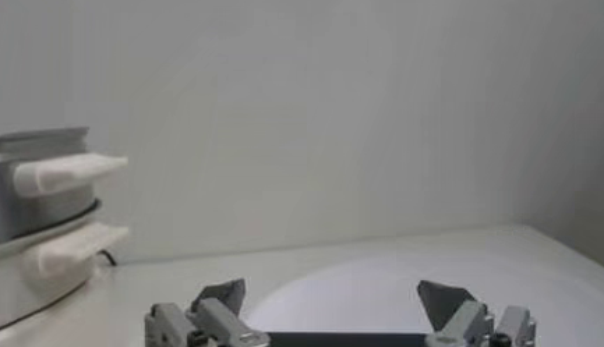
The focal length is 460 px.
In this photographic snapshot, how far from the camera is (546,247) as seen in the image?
0.621m

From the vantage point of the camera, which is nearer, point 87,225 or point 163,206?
point 87,225

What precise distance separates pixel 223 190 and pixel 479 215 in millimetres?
415

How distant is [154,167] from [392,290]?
420mm

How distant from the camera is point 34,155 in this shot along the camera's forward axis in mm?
339

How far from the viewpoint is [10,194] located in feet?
1.040

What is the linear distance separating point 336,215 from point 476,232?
223 millimetres

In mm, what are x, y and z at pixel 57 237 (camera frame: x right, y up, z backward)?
(-185, -49, -347)

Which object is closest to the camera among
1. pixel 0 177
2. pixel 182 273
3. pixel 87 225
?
pixel 0 177

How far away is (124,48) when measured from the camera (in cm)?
69.9

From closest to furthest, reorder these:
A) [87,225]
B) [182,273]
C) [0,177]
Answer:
[0,177]
[87,225]
[182,273]

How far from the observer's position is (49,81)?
0.710 meters

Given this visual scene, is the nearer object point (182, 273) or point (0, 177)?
point (0, 177)

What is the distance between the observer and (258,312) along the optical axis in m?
0.447

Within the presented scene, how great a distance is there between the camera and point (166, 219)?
732 millimetres

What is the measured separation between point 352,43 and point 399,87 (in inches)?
3.85

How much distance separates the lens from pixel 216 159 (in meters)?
0.719

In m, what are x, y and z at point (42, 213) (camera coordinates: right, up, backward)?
(-0.191, -0.030, -0.338)

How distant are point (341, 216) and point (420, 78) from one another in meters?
0.248

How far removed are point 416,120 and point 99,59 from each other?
0.495 meters

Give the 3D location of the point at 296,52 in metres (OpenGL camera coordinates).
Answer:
(-0.008, 0.183, -0.693)

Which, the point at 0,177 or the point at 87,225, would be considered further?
the point at 87,225

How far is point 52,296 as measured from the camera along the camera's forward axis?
1.141ft
